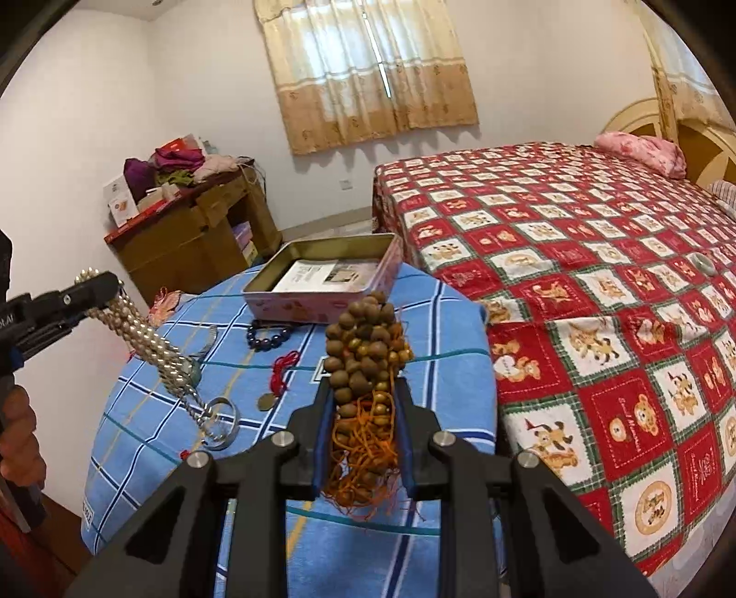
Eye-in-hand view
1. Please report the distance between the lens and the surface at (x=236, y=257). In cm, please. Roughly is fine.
140 centimeters
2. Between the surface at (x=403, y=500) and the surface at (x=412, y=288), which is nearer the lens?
The surface at (x=403, y=500)
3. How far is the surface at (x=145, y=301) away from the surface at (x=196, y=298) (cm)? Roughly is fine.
116 centimeters
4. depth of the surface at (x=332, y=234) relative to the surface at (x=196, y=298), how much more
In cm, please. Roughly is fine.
164 centimeters
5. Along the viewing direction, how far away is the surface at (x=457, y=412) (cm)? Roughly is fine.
20 centimeters
